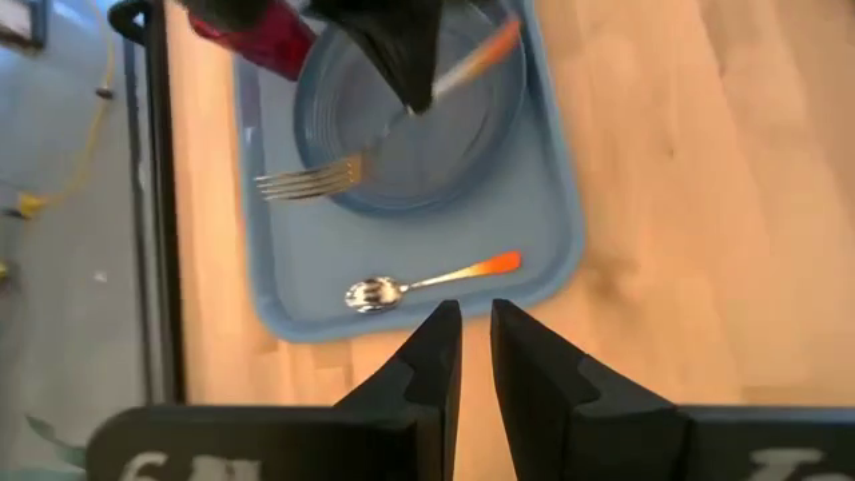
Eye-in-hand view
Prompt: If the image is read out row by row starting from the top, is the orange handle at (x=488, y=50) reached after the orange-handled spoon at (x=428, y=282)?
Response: no

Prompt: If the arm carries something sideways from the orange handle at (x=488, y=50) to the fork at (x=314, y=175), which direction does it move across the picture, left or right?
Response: left

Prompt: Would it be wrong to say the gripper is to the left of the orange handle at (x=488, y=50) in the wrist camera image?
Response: no

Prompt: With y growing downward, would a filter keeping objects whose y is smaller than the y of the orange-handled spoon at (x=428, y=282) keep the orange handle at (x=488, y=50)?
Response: yes

